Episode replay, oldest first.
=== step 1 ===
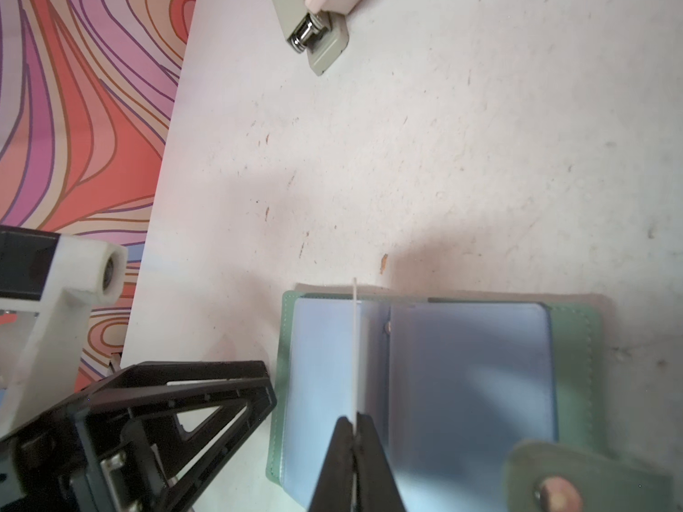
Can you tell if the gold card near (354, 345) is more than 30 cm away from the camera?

Nope.

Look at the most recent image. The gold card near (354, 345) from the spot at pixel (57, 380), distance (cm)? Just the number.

14.8

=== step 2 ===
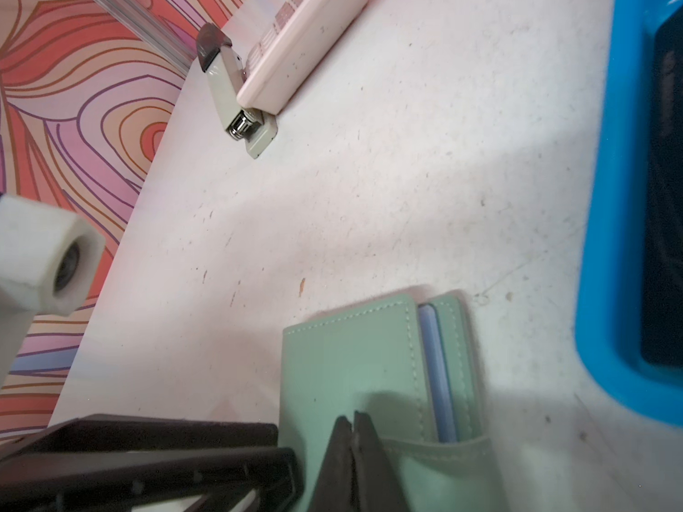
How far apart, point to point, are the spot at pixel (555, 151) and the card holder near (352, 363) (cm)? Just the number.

10.0

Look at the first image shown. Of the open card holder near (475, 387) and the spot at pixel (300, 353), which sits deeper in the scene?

spot at pixel (300, 353)

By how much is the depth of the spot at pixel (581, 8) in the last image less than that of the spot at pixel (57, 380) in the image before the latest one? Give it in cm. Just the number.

3.8

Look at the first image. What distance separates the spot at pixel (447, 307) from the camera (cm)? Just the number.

12.2

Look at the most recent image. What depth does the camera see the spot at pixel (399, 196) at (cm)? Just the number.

14.3

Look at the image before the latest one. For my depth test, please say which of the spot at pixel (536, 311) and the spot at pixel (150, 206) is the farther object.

spot at pixel (150, 206)

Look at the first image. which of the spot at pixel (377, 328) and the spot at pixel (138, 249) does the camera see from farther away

spot at pixel (138, 249)

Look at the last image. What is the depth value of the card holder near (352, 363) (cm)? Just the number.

11.1

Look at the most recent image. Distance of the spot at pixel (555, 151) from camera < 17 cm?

Yep.

